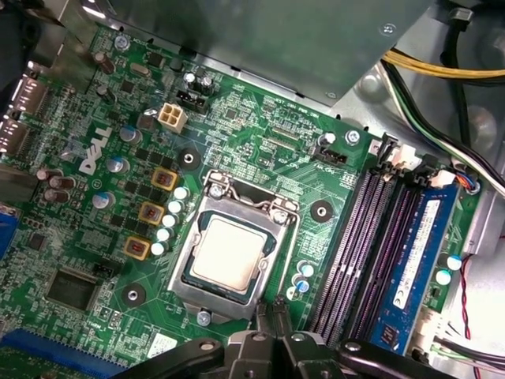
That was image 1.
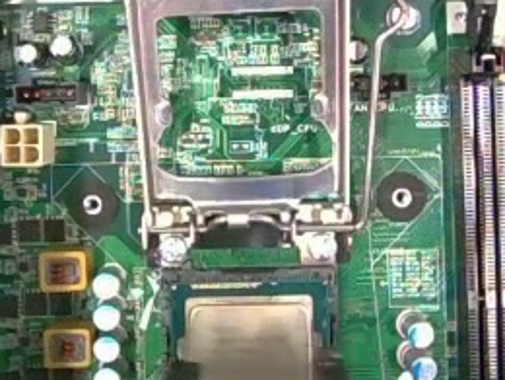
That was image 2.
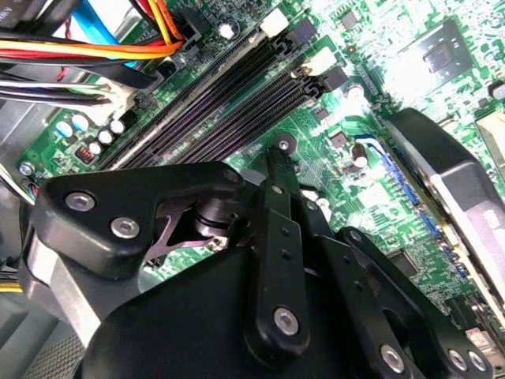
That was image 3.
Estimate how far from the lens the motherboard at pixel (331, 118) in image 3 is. 14.3 cm
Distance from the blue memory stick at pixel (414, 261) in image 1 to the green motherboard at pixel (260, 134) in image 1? 9.9 cm
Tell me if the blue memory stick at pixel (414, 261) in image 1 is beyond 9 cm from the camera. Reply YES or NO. YES
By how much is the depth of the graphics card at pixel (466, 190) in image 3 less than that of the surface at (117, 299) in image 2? 11.1 cm
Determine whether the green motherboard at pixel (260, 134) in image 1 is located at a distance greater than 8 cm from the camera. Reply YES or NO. YES
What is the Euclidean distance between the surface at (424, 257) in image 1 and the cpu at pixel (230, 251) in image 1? 9.1 cm
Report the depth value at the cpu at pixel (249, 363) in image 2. 18.5 cm
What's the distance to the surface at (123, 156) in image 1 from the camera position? 16.2 cm
